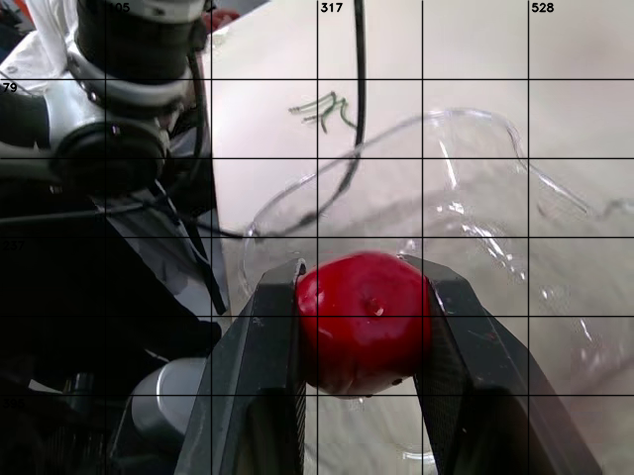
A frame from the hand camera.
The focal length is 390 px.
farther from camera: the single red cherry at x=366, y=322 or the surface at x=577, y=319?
The surface at x=577, y=319
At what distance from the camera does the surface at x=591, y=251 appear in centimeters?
20.7 centimetres
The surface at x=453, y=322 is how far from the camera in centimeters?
6.6 centimetres
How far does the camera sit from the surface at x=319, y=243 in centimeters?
29.4 centimetres
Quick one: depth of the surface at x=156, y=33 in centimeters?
19.4 centimetres
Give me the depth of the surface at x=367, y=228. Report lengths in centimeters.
28.5 centimetres
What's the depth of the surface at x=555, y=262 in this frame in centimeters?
21.4 centimetres
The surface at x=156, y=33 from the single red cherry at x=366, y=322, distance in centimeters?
19.3 centimetres
